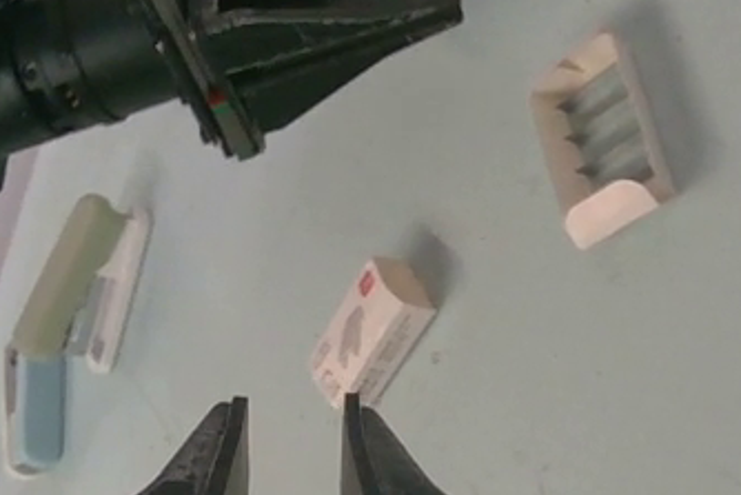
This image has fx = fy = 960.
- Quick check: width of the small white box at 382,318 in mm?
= 32
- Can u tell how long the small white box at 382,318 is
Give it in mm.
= 60
